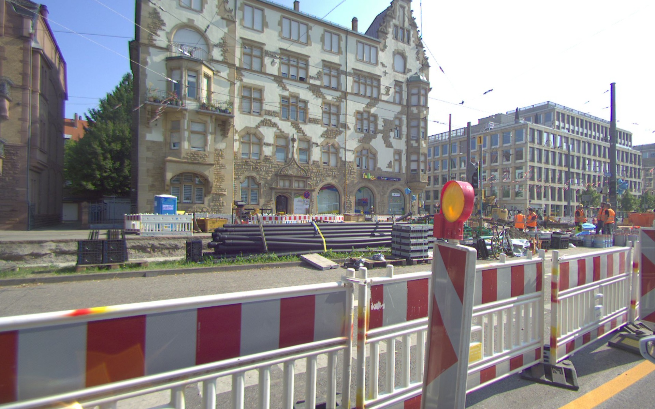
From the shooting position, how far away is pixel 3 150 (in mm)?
20231

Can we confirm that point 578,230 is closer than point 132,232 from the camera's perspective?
Yes

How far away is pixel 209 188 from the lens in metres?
26.1

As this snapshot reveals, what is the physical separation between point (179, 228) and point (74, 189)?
3514 cm

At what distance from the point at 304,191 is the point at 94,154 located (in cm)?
2975

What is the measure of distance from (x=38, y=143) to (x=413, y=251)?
26.1 metres

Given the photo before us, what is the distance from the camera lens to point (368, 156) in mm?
34747

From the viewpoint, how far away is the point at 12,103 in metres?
20.4

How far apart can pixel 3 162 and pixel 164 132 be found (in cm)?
910

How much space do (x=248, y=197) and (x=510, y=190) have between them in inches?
2430

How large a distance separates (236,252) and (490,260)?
254 inches

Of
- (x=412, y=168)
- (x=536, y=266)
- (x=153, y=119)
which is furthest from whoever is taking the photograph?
(x=412, y=168)

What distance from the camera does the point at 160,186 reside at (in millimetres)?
24475

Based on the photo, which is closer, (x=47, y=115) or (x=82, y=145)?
(x=47, y=115)

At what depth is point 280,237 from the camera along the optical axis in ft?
27.1

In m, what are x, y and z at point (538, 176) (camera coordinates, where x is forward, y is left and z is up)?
(71.05, -44.11, 6.17)

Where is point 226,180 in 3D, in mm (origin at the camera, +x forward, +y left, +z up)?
(26847, 8288, 2023)

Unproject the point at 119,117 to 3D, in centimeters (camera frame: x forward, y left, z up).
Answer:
(4761, 2984, 1227)

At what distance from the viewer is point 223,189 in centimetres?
2676

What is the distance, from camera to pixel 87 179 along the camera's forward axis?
1552 inches

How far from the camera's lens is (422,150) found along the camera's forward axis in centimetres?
3713

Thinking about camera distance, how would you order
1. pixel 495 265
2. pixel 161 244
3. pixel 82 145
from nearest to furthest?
pixel 495 265 → pixel 161 244 → pixel 82 145

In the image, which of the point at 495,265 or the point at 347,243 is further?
the point at 347,243
